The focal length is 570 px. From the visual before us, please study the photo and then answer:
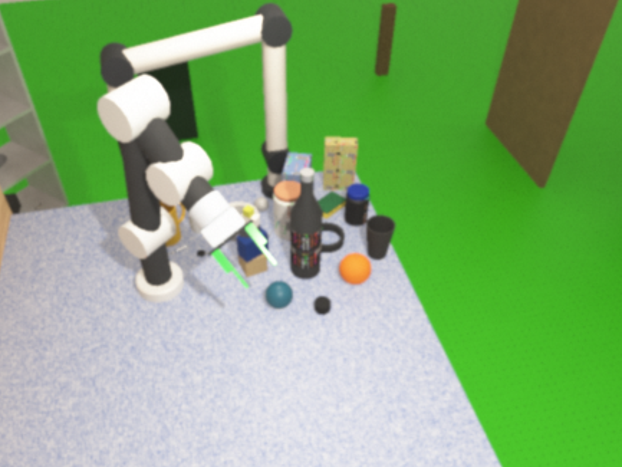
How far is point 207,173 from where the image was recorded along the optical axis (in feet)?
3.609

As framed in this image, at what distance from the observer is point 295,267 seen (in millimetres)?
1406

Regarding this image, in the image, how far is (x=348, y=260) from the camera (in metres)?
1.376

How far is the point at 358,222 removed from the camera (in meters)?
1.551

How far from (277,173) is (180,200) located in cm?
55.4

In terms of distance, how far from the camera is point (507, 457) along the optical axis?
6.658 feet

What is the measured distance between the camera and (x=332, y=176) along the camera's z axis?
5.414ft

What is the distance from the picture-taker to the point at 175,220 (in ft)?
4.810

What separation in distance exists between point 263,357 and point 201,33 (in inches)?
29.20

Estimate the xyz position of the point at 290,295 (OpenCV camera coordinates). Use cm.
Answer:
(-4.8, 14.3, 131.9)

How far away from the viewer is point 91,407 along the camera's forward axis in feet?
3.735

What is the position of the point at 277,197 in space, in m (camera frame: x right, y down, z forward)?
(-0.084, -0.090, 1.437)

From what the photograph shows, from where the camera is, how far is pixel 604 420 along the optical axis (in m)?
2.152

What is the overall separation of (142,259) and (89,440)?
410 millimetres

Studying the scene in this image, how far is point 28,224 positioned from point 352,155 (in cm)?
92.7

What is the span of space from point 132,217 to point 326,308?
1.584 feet

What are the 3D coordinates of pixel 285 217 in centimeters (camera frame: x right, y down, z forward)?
(-6.8, -4.0, 146.3)

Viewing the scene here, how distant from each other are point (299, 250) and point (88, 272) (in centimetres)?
54.9

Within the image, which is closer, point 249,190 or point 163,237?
point 163,237
